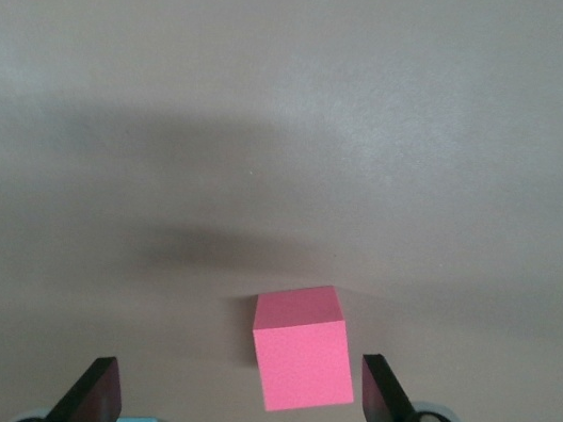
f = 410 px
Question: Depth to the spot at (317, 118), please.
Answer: 295 mm, roughly.

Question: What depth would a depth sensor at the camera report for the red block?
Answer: About 259 mm from the camera.

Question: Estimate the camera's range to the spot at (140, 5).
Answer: It's 281 mm away.

